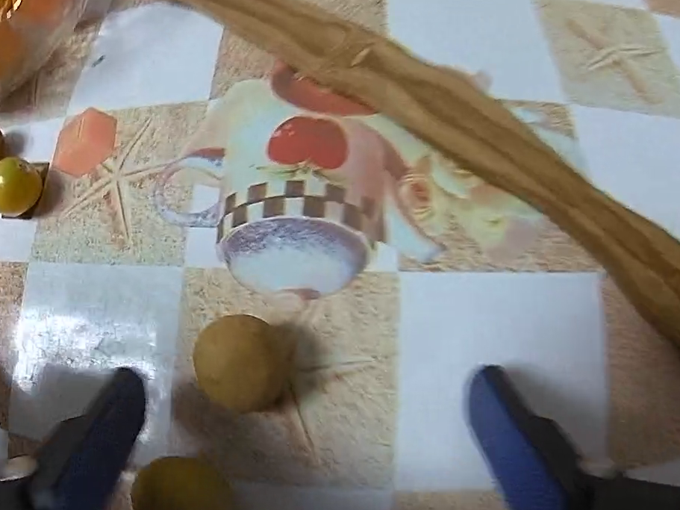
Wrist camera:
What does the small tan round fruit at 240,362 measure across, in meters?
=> It measures about 0.024 meters.
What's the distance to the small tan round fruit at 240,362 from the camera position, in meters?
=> Around 0.111 meters.
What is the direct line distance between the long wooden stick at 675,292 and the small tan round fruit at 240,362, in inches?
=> About 5.2 inches, straight-line.
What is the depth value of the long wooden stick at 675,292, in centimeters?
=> 10.8 centimeters or so.
